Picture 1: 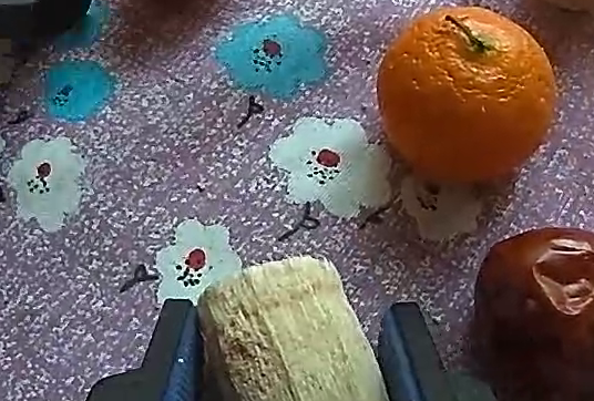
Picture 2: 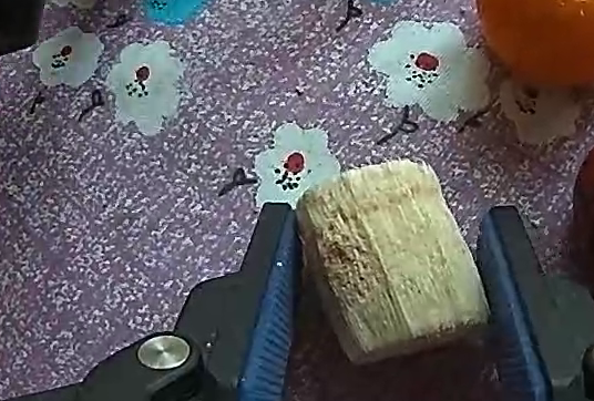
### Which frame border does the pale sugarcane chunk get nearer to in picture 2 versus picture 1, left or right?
right

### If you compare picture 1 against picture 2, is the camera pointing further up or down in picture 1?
up

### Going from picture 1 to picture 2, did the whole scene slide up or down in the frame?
up

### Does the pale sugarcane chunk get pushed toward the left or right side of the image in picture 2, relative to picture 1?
right

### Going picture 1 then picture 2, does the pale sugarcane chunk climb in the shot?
yes

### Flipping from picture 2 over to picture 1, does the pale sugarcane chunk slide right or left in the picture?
left

